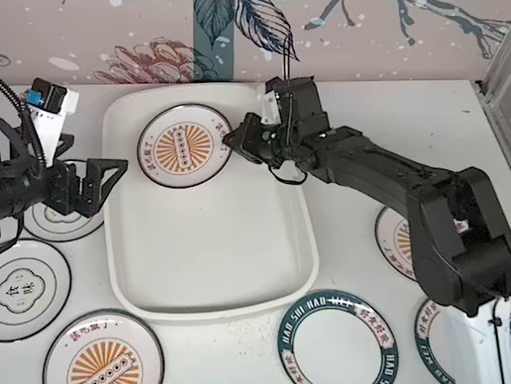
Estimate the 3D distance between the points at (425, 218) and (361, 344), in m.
0.37
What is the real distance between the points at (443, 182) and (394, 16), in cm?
61.6
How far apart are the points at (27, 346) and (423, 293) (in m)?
0.58
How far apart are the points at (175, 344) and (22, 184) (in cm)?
41.3
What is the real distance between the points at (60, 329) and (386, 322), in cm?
50.6
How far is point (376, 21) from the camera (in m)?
1.16
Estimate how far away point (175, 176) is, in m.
1.02
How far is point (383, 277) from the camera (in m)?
0.96
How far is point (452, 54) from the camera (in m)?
1.22
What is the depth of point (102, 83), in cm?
126.9
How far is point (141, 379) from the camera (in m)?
0.85
